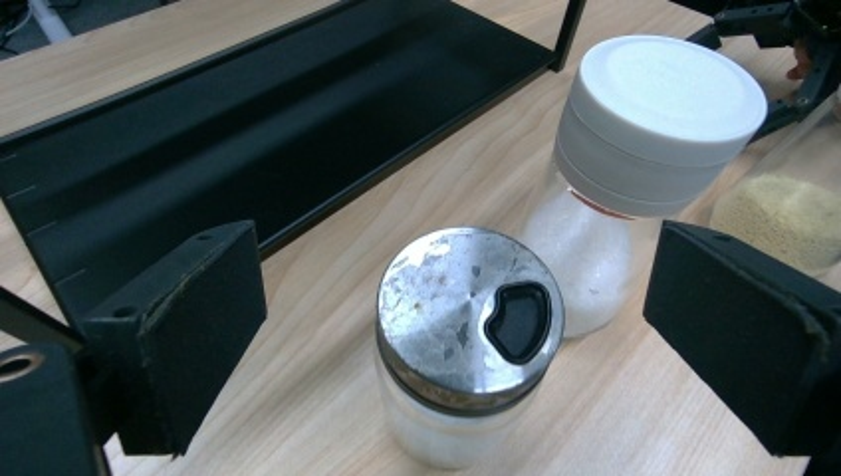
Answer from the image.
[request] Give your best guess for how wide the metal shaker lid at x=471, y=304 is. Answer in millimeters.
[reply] It measures about 48 mm.
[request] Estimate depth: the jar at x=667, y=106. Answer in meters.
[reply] The jar at x=667, y=106 sits about 0.120 m away.
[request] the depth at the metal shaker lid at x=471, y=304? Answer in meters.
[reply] Roughly 0.113 m from the viewpoint.
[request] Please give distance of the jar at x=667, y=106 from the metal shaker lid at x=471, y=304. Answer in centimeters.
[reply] About 7.9 cm.
